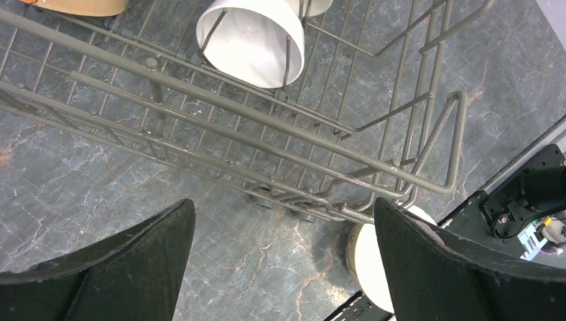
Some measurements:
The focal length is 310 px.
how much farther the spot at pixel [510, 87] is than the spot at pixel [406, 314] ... 40 cm
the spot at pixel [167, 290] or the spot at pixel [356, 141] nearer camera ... the spot at pixel [167, 290]
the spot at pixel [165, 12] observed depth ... 38 cm
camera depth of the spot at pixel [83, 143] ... 33 cm
